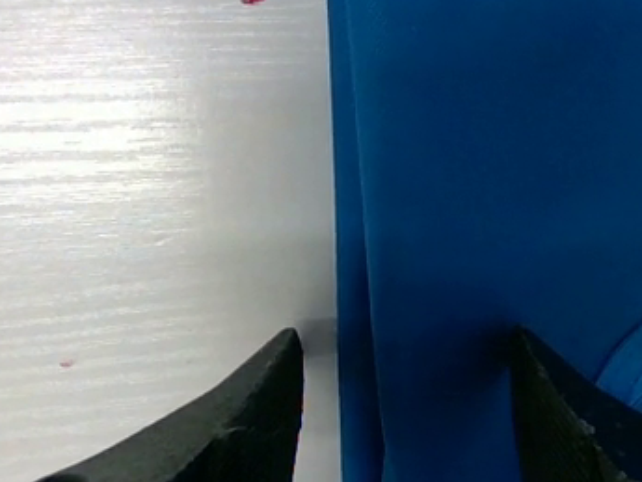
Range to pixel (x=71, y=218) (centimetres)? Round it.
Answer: 14 centimetres
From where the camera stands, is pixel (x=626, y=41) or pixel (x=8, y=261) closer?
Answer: pixel (x=626, y=41)
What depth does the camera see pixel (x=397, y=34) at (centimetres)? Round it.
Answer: 12 centimetres
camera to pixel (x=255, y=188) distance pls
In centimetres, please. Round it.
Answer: 14 centimetres
